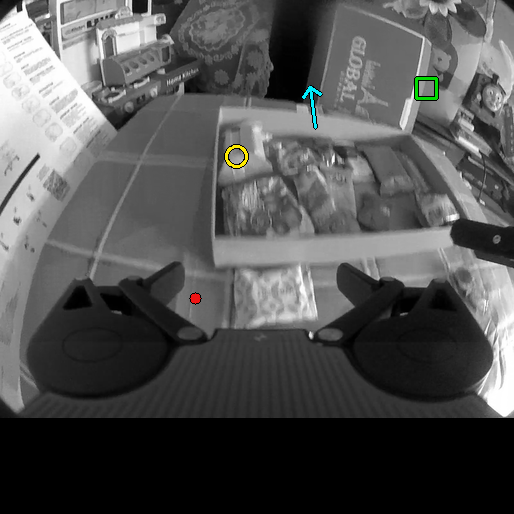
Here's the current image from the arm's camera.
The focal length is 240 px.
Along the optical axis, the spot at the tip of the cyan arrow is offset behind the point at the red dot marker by 386 millimeters.
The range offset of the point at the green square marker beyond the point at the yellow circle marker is 271 millimeters.
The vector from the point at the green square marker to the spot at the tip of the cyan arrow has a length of 416 millimeters.
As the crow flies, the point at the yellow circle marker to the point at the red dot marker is 181 millimeters.
